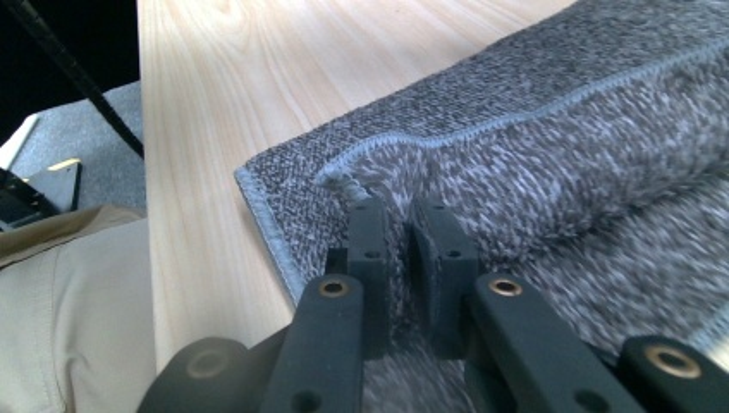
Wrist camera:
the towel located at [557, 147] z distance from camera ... 12 centimeters
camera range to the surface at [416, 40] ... 22 centimeters
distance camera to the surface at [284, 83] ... 22 centimeters
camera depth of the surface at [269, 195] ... 14 centimeters
